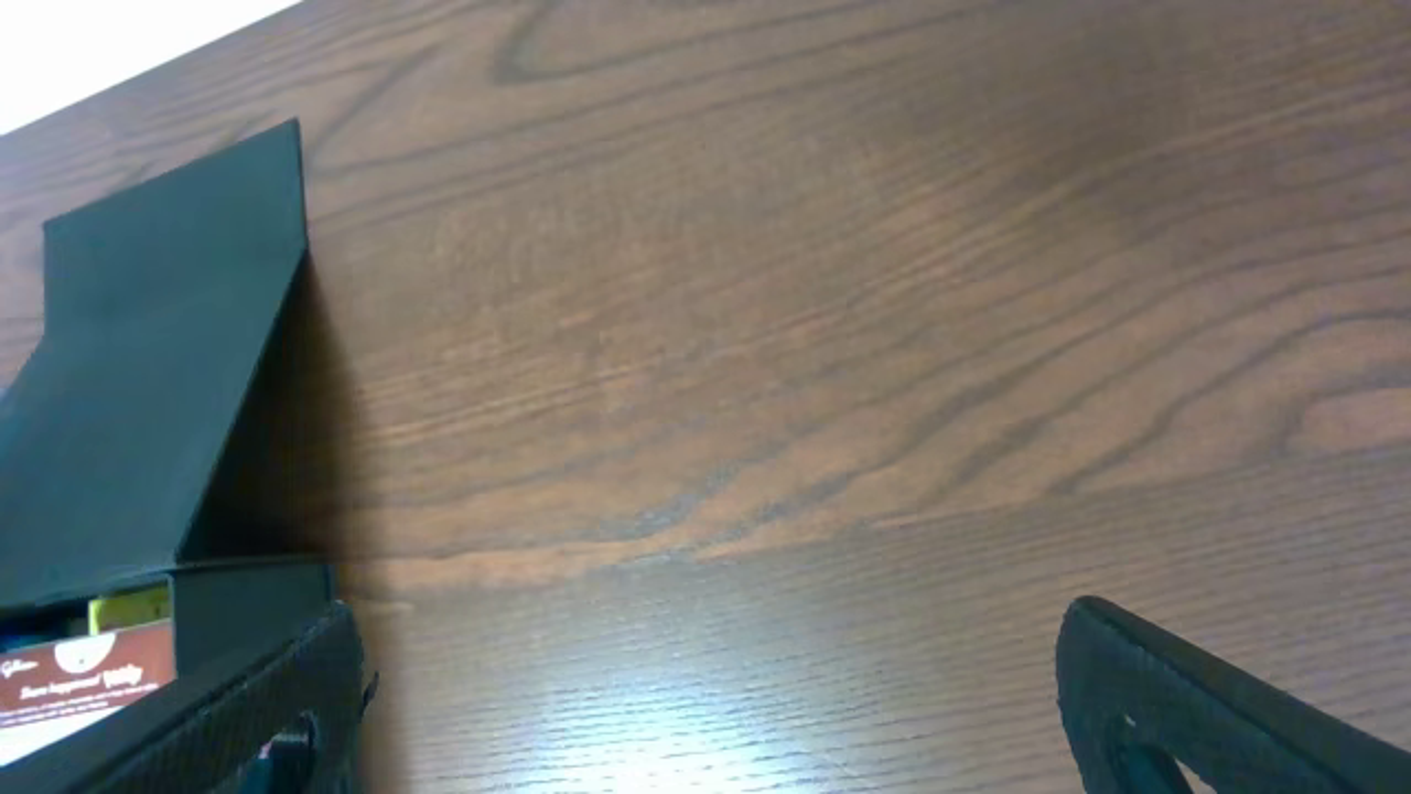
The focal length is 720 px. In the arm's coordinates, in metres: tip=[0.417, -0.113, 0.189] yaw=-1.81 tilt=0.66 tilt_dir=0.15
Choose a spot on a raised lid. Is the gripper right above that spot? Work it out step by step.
Raised lid: at (153, 362)
Going straight down, the gripper lands at: (843, 564)
Gap right in the picture: about -0.350 m
Gap up in the picture: about 0.096 m
Picture right, in the arm's axes = (cos(yaw), sin(yaw)) = (cos(-1.81), sin(-1.81)) = (-0.237, -0.972)
Picture up, in the arm's axes = (-sin(yaw), cos(yaw)) = (0.972, -0.237)
Move = gap right * picture right + gap up * picture up = -0.350 * (-0.237, -0.972) + 0.096 * (0.972, -0.237) = (0.176, 0.317) m
New position = tip + move = (0.417, -0.113) + (0.176, 0.317) = (0.593, 0.204) m
Length of the move = sqrt(0.176^2 + 0.317^2) = 0.363 m
Lined up (within 0.02 m)? 0.363 >= 0.02, so no
